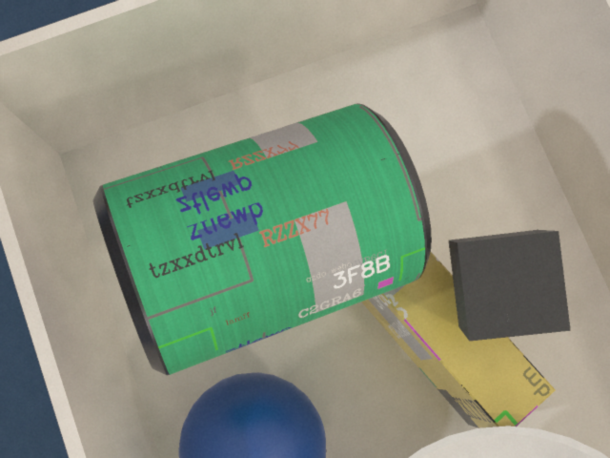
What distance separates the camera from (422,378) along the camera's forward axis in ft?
1.26

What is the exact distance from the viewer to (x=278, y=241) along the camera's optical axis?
25.0 centimetres

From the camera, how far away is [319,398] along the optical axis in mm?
383

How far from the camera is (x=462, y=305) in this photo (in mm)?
288

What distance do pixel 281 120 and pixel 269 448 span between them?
18.3 centimetres

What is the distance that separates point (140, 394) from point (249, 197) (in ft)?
0.58

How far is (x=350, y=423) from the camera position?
381 millimetres

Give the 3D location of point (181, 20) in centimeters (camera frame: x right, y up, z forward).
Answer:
(-5.3, 9.0, 32.1)

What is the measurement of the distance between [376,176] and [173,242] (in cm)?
7.3

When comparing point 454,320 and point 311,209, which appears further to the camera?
point 454,320

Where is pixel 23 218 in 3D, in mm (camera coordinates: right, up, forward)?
(-113, 4, 298)

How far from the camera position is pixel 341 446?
0.38 m

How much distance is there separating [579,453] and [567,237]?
0.14 meters

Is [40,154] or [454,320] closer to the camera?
[454,320]

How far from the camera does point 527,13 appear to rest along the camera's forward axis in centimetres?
36.9

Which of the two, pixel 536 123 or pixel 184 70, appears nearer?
pixel 184 70

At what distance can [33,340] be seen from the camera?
27.3 centimetres
